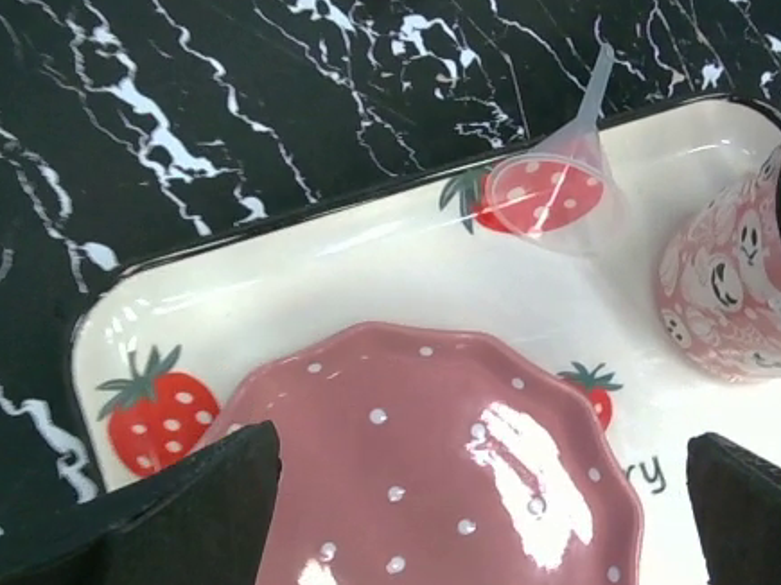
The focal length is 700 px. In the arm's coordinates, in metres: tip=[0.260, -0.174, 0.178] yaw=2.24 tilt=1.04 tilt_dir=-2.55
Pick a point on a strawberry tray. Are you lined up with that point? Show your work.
Strawberry tray: at (151, 305)
Spot straight below the gripper: (443, 460)
Gap right in the image ≈ -0.127 m
Gap up in the image ≈ 0.063 m
Image right, in the arm's axes = (cos(yaw), sin(yaw)) = (cos(2.24), sin(2.24)) = (-0.620, 0.784)
Image up, in the arm's axes = (-sin(yaw), cos(yaw)) = (-0.784, -0.620)
Move = gap right × image right + gap up × image up = -0.127 × (-0.620, 0.784) + 0.063 × (-0.784, -0.620) = (0.029, -0.139) m
Target = tip + move = (0.260, -0.174) + (0.029, -0.139) = (0.289, -0.313) m
Length of the move = √(0.029² + (-0.139)²) = 0.142 m
Lined up (within 0.02 m)? 0.142 ≥ 0.02, so no
